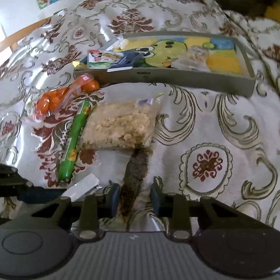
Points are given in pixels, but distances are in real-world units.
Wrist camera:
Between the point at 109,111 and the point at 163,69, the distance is 4.2 inches.
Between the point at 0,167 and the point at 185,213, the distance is 7.0 inches.
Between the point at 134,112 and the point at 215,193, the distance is 5.4 inches.
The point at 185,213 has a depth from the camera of 2.9 inches.
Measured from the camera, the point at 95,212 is 2.9 inches away.
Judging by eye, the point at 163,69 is 9.0 inches from the camera.
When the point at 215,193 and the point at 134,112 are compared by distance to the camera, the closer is the point at 215,193.
